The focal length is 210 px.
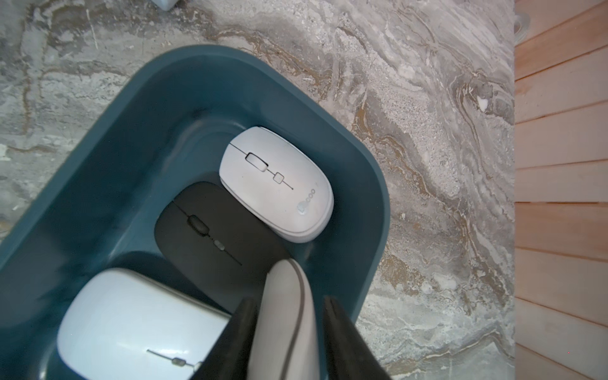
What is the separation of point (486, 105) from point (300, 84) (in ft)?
0.894

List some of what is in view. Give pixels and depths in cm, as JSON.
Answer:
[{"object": "white mouse", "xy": [276, 184], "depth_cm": 15.8}, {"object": "pale mouse", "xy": [131, 322], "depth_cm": 12.6}, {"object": "black mouse", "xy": [213, 236], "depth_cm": 14.6}]

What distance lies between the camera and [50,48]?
0.462 ft

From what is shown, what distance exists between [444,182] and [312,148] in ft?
0.637

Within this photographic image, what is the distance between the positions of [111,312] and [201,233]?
6.3 cm

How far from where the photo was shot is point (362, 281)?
136 mm

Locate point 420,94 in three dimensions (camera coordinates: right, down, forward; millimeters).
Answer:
(151, -101, 249)

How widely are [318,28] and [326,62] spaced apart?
0.103 ft

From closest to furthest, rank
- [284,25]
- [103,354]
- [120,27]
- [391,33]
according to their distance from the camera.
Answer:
[103,354], [120,27], [284,25], [391,33]

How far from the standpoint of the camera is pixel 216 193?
15.1cm

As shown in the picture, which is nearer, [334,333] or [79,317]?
[334,333]

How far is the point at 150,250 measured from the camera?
0.151 metres

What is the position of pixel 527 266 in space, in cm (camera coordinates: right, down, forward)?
(35.9, 11.2, 32.3)

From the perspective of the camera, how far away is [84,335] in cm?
12.2

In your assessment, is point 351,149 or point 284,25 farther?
point 284,25

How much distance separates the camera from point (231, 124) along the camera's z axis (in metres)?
0.172

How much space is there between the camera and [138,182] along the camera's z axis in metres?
0.142

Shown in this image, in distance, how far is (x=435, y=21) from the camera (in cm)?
26.3
